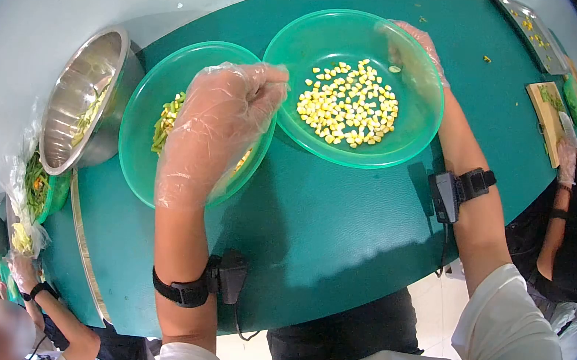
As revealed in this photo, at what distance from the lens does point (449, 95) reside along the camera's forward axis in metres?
0.251

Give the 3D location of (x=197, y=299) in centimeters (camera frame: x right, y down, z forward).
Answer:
(-9.3, 12.3, 19.6)

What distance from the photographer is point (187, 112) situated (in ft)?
0.520

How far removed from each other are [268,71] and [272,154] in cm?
14.0

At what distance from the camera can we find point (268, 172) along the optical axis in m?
0.309

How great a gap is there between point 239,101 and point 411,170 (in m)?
0.263

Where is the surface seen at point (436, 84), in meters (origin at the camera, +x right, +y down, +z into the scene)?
(0.202, -0.132, 0.239)

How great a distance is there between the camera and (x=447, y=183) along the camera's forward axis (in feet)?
0.802

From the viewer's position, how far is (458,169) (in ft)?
0.831

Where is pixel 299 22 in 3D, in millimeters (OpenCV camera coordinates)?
(19, -221, 261)

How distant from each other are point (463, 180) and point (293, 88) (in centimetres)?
27.6

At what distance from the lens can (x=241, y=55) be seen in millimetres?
259

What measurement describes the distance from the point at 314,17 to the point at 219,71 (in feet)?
0.660

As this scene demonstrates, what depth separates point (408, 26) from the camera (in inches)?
9.88

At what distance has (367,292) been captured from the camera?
285mm

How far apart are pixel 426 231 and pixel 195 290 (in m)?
0.317

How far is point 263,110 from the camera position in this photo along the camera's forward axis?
0.190m

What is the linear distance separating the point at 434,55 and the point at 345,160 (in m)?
0.224
